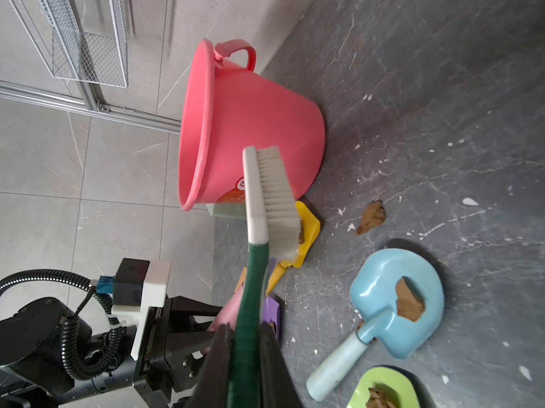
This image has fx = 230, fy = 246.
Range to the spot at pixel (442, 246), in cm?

About 20.7 cm.

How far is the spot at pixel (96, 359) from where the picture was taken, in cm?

About 21.2 cm.

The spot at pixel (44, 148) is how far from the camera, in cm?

About 64.3 cm.

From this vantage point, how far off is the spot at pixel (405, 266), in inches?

About 8.8 in.

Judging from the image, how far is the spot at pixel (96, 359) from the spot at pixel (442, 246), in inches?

About 13.3 in.

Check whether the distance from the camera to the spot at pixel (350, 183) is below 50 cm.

Yes.

